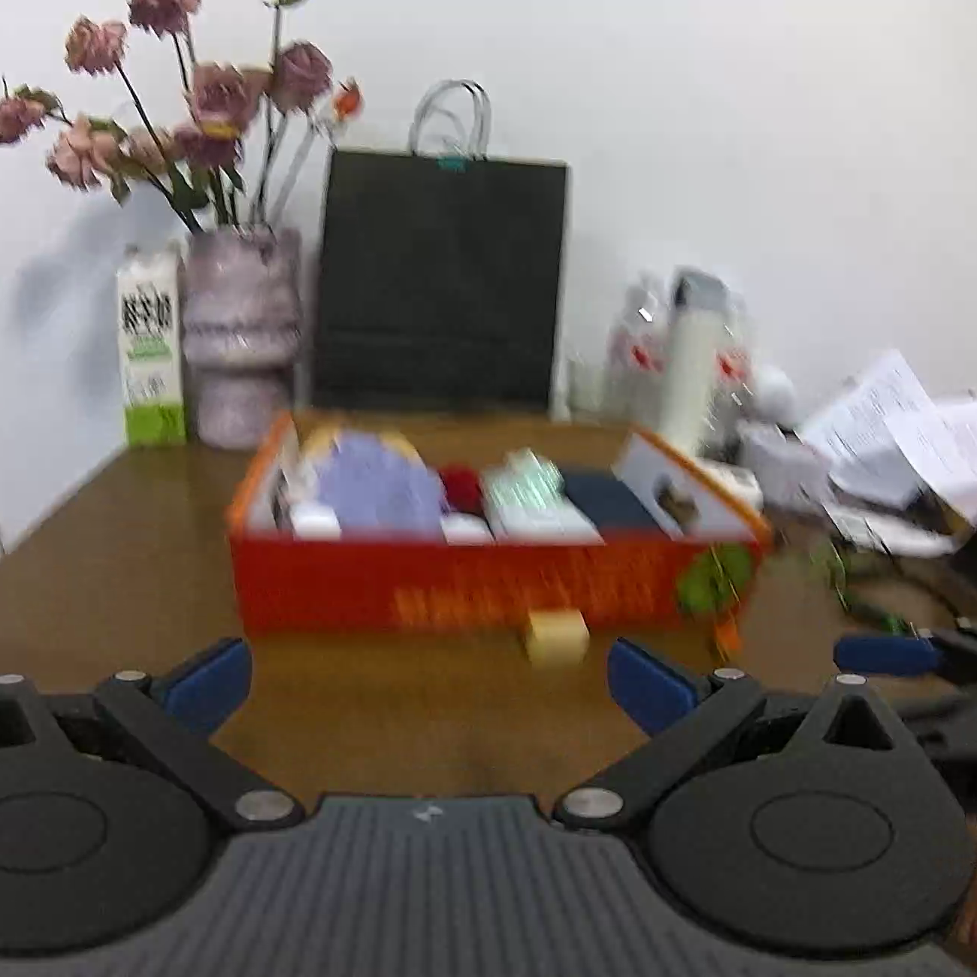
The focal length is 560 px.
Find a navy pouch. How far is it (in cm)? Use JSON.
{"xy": [609, 495], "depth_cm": 44.5}
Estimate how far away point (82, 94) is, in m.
0.468
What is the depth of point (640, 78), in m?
0.504
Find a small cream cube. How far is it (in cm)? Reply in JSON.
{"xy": [555, 635], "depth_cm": 29.4}
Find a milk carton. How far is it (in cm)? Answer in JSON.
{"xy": [150, 353], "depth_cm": 53.8}
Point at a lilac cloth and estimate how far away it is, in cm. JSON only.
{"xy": [380, 489], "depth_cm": 38.2}
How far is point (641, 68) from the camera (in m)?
0.497
